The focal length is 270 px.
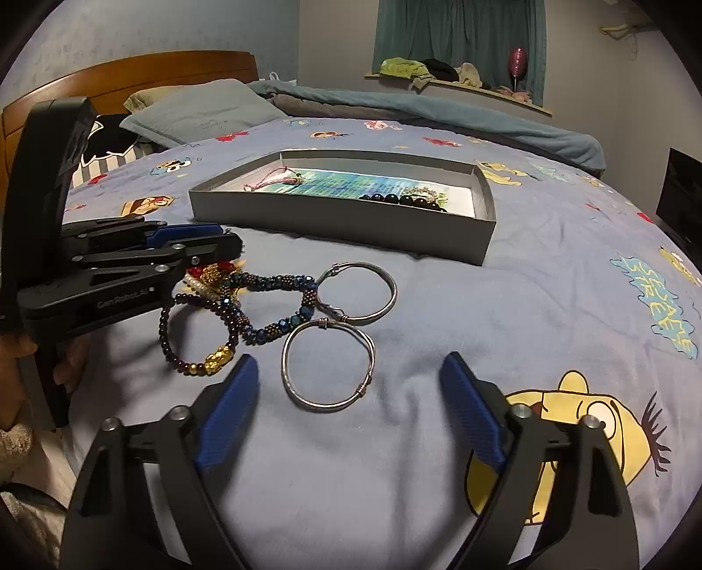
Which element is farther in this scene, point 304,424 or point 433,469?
point 304,424

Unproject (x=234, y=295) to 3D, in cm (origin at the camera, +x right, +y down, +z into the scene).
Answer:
(-7.2, 0.5, 16.3)

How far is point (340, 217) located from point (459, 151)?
56.8 cm

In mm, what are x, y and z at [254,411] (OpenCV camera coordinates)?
(-42, 56, 108)

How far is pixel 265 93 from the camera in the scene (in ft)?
3.681

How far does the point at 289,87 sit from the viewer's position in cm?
110.3

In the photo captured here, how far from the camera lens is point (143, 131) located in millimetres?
616

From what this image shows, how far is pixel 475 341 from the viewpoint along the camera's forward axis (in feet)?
0.392

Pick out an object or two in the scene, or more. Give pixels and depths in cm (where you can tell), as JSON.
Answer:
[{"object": "blue beaded bracelet", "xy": [272, 281]}, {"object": "purple bead bracelet", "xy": [176, 307]}, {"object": "box", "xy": [342, 219], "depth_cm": 19.6}, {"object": "pillow", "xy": [202, 114], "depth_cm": 73.1}]

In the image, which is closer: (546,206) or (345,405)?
(345,405)

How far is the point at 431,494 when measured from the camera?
0.077 meters

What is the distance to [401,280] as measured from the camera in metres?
0.162

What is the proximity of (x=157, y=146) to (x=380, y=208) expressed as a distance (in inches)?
36.50

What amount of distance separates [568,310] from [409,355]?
0.386 ft

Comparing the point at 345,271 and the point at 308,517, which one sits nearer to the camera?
the point at 308,517

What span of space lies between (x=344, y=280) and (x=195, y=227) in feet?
0.366

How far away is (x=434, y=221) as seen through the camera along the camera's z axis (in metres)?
0.171

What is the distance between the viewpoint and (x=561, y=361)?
0.342 feet
